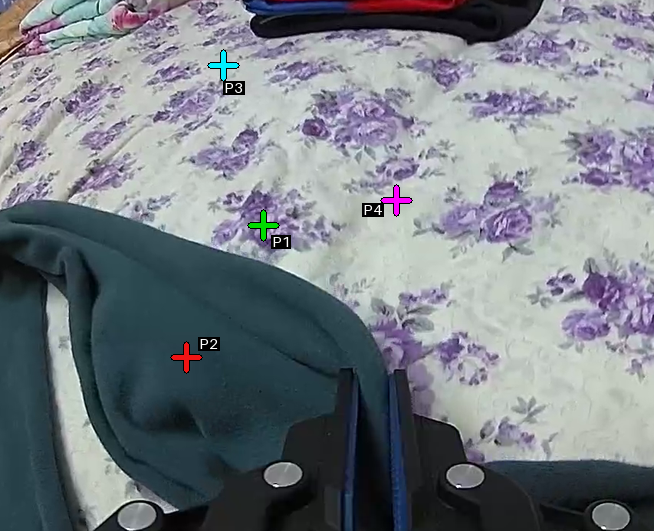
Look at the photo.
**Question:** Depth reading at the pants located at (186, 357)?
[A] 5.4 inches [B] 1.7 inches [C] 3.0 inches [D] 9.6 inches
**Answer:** A

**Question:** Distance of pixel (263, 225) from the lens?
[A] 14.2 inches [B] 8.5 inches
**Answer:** B

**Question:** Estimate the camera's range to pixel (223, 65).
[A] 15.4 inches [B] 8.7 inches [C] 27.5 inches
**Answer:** A

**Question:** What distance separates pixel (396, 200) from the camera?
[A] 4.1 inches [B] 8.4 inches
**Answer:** B

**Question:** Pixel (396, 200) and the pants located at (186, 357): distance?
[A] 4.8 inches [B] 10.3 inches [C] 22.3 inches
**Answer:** A

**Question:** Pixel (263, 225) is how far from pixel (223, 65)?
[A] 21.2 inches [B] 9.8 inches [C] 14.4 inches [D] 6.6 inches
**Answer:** B

